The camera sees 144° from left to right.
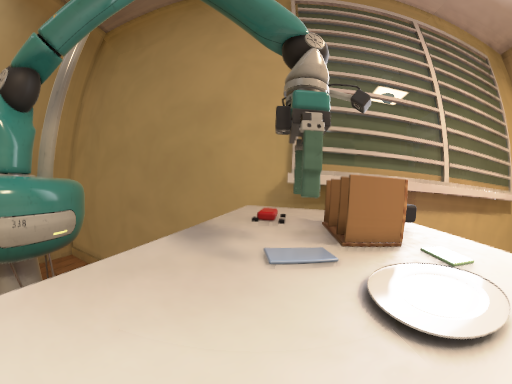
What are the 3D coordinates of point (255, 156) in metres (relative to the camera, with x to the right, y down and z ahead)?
(-0.003, -0.211, 1.195)

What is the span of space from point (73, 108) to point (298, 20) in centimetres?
241.9

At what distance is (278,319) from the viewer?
0.431 feet

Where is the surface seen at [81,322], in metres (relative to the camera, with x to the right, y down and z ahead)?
(-0.120, 0.089, 0.081)

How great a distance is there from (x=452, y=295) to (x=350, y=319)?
4.68 inches

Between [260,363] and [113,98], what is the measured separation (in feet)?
6.843

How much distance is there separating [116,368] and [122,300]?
0.246ft

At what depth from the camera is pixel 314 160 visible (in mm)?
210

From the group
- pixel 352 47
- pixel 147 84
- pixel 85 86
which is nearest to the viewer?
pixel 352 47

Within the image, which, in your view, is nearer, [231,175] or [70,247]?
[231,175]

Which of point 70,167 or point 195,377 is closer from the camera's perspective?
point 195,377

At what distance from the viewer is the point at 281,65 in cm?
115.7

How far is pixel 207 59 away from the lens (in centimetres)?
124.2

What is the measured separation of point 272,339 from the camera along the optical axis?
0.354ft

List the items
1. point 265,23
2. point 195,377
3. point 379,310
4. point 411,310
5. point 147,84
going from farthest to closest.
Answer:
point 147,84 > point 265,23 > point 379,310 > point 411,310 > point 195,377

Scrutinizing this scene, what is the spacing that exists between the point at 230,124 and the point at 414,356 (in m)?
1.290

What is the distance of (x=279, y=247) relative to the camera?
0.327 meters

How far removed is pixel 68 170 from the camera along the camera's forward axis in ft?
4.879

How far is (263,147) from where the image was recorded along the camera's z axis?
1.187 metres

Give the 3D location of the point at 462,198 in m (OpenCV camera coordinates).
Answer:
(1.528, 0.048, 0.945)

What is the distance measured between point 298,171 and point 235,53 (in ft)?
4.289

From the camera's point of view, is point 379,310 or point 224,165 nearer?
point 379,310

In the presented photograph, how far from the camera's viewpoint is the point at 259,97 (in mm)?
1185
